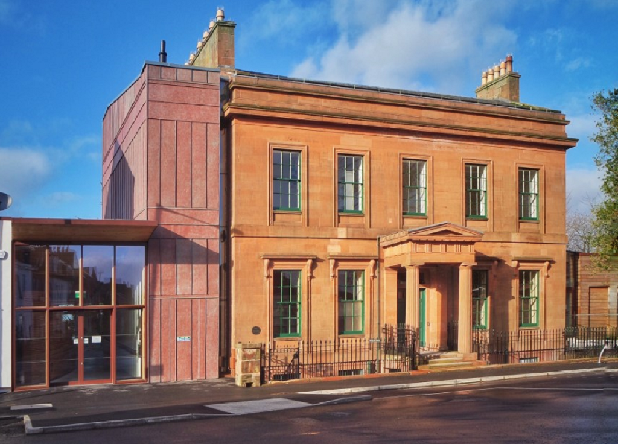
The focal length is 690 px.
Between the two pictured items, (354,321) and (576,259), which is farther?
(576,259)

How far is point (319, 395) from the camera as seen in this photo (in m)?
18.1

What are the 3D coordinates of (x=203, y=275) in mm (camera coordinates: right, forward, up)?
(-3304, 21516, -1666)

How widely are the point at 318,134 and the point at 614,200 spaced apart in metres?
12.6

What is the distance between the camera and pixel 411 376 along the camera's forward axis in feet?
71.0

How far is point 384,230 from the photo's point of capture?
2420cm

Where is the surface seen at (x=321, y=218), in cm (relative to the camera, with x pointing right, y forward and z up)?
(44, 2341, 13)

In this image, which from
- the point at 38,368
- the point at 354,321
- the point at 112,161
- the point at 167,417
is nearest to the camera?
the point at 167,417

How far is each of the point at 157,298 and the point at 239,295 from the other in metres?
2.60

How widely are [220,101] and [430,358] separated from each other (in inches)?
442

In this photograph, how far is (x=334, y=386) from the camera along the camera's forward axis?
769 inches

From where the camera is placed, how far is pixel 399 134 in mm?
24719

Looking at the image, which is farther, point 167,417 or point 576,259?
point 576,259

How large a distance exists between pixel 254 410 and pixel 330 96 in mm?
11953

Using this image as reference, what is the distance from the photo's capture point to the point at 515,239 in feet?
86.0

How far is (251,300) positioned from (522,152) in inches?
484

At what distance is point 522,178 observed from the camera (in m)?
26.8

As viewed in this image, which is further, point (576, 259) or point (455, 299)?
point (576, 259)

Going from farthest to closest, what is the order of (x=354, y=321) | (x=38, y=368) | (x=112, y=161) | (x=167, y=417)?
(x=112, y=161), (x=354, y=321), (x=38, y=368), (x=167, y=417)

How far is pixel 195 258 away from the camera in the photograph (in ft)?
70.5

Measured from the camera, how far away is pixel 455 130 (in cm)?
2531

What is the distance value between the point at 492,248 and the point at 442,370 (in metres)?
5.49

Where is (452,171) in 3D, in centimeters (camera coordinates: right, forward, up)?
(532, 2548, 186)
